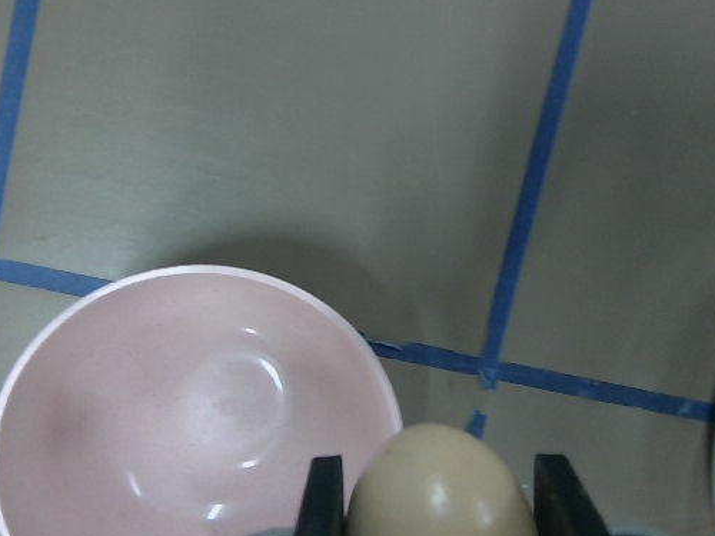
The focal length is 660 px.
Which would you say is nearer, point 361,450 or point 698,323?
point 361,450

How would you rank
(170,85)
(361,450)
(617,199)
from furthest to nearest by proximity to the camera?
(617,199) → (170,85) → (361,450)

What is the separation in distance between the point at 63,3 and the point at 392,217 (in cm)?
17.6

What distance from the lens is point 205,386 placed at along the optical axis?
31.4 centimetres

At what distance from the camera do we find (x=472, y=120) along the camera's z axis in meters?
0.316

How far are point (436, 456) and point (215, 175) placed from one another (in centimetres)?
20.3

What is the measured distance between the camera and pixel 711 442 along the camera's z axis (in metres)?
0.344

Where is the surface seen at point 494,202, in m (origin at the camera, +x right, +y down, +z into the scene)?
(0.067, -0.032, 0.321)

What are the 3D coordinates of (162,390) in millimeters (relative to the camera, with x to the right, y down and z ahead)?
(-90, 57, 312)

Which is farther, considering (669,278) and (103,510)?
(669,278)

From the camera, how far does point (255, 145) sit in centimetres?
31.1

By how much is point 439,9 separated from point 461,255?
0.117 meters

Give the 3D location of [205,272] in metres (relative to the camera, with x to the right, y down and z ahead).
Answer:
(-0.058, 0.002, 0.257)

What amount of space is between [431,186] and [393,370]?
9.3 cm

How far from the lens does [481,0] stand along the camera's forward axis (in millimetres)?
309

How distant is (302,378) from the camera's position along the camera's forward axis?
11.86 inches

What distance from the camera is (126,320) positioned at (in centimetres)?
29.7

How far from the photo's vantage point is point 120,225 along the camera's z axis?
0.311m

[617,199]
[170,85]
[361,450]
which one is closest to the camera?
[361,450]

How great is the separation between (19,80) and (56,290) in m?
0.096

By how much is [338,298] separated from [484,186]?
9.0cm

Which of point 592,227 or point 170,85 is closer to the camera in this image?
point 170,85

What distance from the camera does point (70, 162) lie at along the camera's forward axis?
30.6 centimetres
